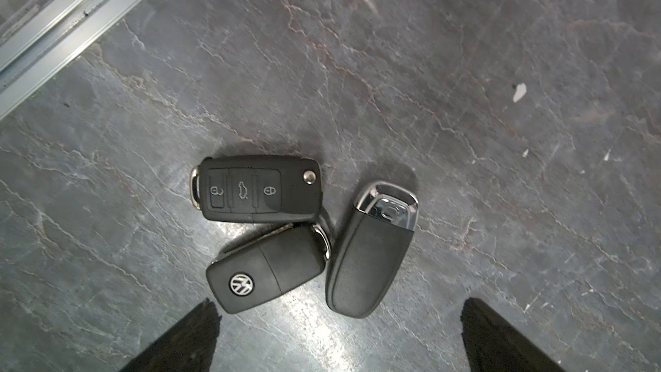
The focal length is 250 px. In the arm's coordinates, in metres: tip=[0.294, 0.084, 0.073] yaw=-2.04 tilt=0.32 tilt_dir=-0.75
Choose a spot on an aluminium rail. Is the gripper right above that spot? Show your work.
Aluminium rail: at (53, 19)
Going straight down, the gripper lands at: (332, 256)
Gap right in the image ~ -0.137 m
Gap up in the image ~ 0.117 m
Image right, in the arm's axes = (cos(yaw), sin(yaw)) = (cos(-2.04), sin(-2.04)) = (-0.452, -0.892)
Image up, in the arm's axes = (-sin(yaw), cos(yaw)) = (0.892, -0.452)
Move = gap right * image right + gap up * image up = -0.137 * (-0.452, -0.892) + 0.117 * (0.892, -0.452) = (0.166, 0.069) m
Goal = tip + move = (0.294, 0.084) + (0.166, 0.069) = (0.460, 0.153) m
Distance to move = sqrt(0.166**2 + 0.069**2) = 0.180 m
Lined up (within 0.02 m)? 0.180 >= 0.02, so no
